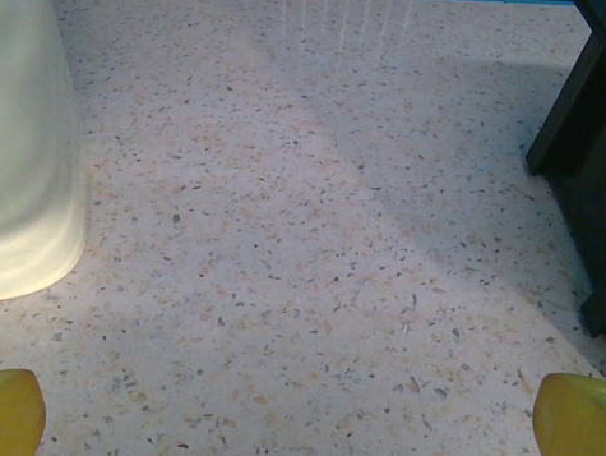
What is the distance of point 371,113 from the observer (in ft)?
0.933

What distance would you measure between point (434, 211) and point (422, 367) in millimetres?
81

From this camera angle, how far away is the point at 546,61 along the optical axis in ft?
1.102

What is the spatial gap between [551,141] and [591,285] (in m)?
0.069

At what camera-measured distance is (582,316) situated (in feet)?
0.665

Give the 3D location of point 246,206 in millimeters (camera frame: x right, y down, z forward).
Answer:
(-26, -10, 229)

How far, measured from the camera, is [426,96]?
0.299 m

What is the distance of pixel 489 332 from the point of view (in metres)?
0.194

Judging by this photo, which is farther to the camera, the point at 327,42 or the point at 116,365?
the point at 327,42

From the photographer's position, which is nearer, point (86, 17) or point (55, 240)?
point (55, 240)

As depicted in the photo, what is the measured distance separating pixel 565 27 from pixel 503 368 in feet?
0.982

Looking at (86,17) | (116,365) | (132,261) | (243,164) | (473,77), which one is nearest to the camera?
(116,365)

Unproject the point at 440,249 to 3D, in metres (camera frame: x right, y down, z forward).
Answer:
(0.060, 0.009, 0.220)

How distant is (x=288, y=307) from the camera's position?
19.5 cm

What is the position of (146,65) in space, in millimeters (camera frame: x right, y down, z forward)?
(-98, -101, 302)

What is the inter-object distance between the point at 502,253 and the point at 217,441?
0.466 ft

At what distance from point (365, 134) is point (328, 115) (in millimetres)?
25

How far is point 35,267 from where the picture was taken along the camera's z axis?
0.182m

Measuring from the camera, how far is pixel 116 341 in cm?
18.0

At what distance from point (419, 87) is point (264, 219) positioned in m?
0.144

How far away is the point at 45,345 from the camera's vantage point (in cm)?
17.6

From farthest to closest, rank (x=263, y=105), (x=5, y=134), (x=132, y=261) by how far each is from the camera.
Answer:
(x=263, y=105)
(x=132, y=261)
(x=5, y=134)
